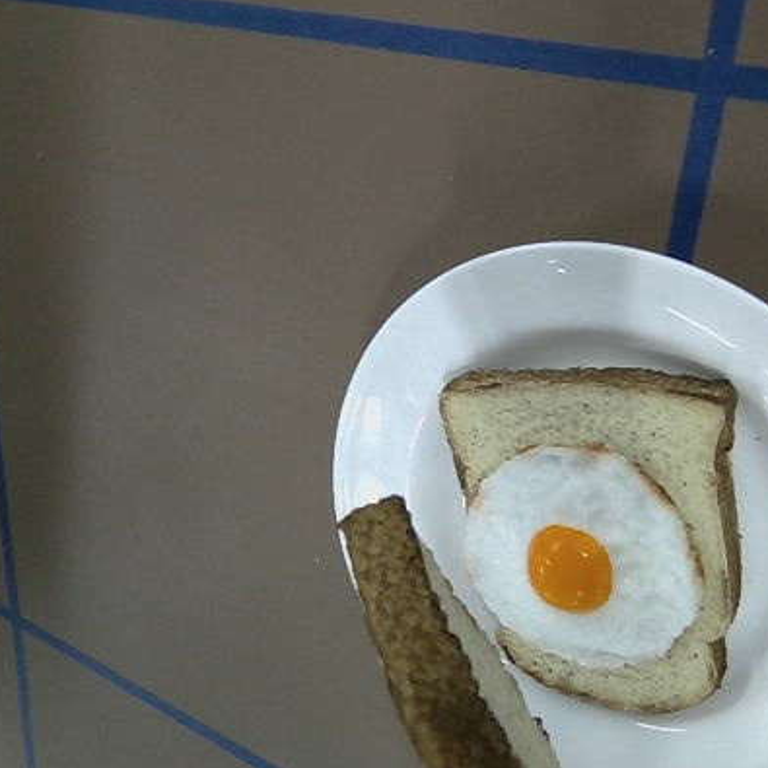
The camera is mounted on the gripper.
the egg-topped slice at (580,555) range from camera ... 32.7 cm
the egg-topped slice at (580,555) real width ... 9.0 cm
